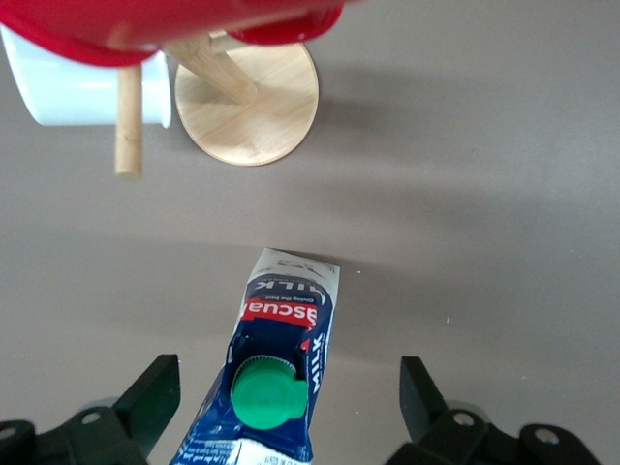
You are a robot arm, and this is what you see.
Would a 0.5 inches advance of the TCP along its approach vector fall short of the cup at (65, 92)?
Yes.

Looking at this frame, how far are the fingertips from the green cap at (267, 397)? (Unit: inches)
0.6 inches.

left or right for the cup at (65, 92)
Left.

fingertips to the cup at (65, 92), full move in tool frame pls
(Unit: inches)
4.3 inches to the left, 5.1 inches up, 1.0 inches forward.

